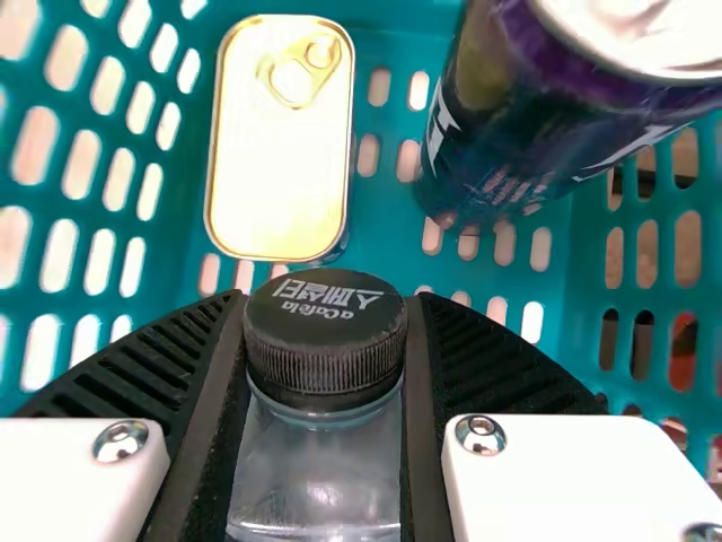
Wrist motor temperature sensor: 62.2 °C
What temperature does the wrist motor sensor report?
The wrist motor sensor reports 62.2 °C.
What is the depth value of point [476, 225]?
around 19.0 cm
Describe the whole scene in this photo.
A gripper with black ribbed fingers and white parts holds a clear bottle with a black cap. Behind it, a gold-topped tin with a pull tab and a dark purple can sit in a teal basket with slotted holes.
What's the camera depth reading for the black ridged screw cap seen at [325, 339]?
around 9.6 cm
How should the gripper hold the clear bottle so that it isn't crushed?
Gently, with even pressure on both sides
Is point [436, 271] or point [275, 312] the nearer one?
point [275, 312]
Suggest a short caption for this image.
Gripper grasping a bottle over a teal basket
